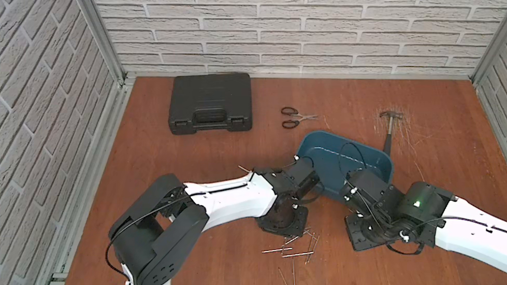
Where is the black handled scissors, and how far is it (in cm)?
(289, 123), 111.1 cm
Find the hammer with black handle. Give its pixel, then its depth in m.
(392, 116), 1.122 m
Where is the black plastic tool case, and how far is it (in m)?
(200, 101), 1.105 m
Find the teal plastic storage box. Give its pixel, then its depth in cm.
(333, 158), 104.1 cm
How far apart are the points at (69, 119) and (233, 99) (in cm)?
43.5
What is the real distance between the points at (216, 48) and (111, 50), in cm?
32.4
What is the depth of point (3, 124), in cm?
74.4
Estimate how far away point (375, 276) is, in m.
0.842
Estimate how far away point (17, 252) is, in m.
0.794
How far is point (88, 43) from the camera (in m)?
1.085
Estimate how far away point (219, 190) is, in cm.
56.2
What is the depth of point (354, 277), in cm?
84.0
